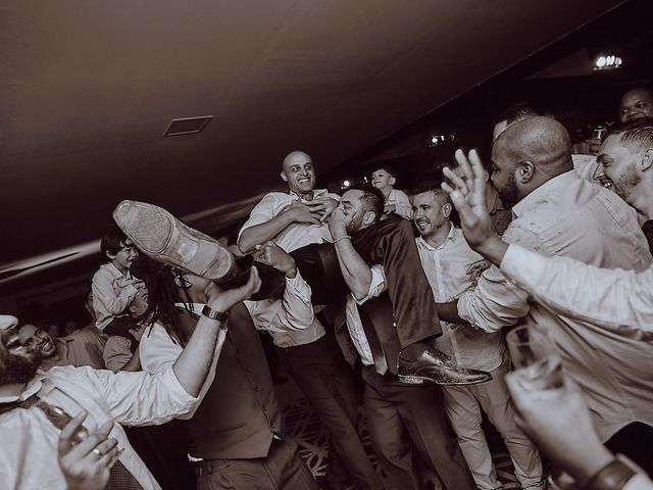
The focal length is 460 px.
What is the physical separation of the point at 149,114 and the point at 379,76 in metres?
2.06

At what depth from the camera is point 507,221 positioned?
261 centimetres

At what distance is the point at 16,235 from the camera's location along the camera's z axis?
532 centimetres

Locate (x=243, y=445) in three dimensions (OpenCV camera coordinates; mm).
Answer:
(-320, 772, 1778)

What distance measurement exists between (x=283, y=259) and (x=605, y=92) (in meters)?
5.04

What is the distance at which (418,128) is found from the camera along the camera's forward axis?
7.00 meters

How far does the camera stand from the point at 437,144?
22.9ft

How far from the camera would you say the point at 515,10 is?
3.54 m

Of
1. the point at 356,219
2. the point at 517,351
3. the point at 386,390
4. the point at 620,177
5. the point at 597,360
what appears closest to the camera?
the point at 517,351

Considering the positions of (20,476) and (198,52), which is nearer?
(20,476)

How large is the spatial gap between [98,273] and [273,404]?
222cm

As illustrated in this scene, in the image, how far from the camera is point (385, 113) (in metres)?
5.92

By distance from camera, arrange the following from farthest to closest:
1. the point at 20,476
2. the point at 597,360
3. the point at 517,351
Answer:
the point at 597,360, the point at 20,476, the point at 517,351

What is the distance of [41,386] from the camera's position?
1.31 metres

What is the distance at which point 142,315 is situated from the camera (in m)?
3.16

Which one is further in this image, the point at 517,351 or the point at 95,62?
the point at 95,62

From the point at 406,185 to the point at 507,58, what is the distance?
10.0 feet

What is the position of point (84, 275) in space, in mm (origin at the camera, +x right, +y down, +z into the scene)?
(-6527, 811, 12438)

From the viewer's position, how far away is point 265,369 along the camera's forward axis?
204cm

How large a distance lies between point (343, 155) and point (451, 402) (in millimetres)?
5914

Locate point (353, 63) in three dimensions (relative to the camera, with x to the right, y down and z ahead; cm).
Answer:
(21, -144, 367)

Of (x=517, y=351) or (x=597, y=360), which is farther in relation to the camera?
(x=597, y=360)

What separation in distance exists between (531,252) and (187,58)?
89.8 inches
